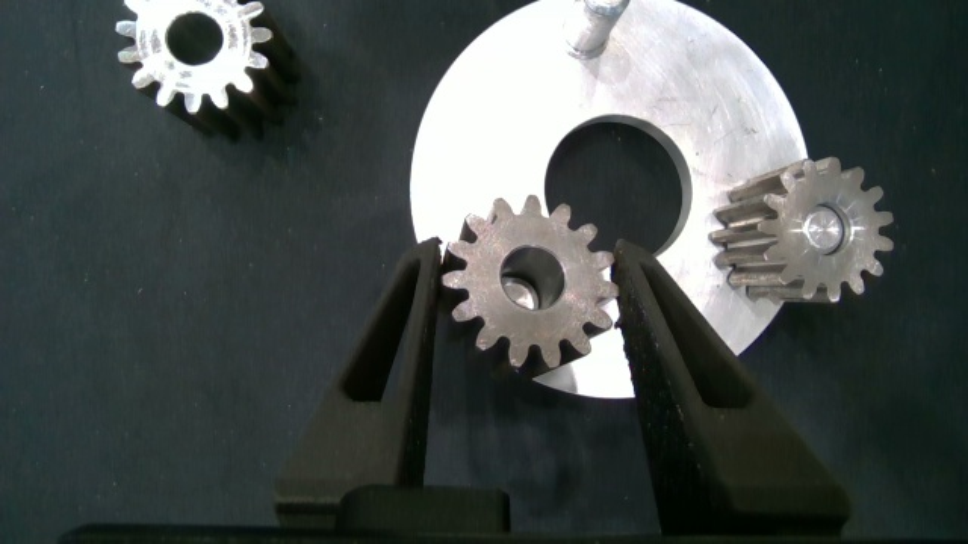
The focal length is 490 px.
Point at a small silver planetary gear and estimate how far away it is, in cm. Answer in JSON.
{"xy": [206, 55], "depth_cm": 14.3}
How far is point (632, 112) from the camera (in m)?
0.161
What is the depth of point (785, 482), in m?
0.067
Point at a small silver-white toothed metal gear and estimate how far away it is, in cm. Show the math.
Pixel: (802, 239)
Edges: (780, 169), (824, 301)
Size in pixels = sqrt((824 - 780)**2 + (301 - 169)**2) = 139 px
Real size ~ 4.1 cm
Distance from the camera = focal length * real size / size in pixels = 490 * 4.1 / 139 = 14.5 cm
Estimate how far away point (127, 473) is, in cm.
15.2
